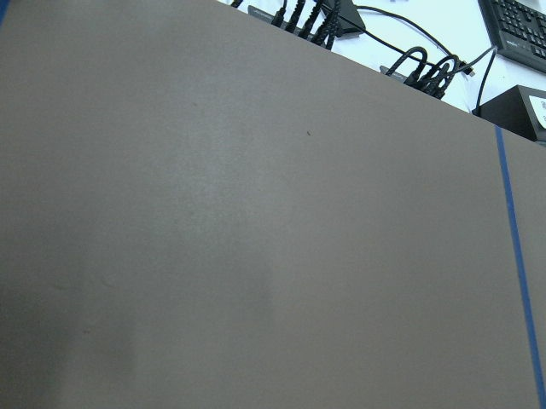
What's the camera depth reading for the spot at pixel (260, 69)? Answer in a sentence.

That's 27 cm.

What's the camera depth reading for the spot at pixel (212, 63)? Answer in a sentence.

That's 25 cm.

What's the camera depth reading for the spot at pixel (63, 158)? Answer in a sentence.

That's 19 cm.

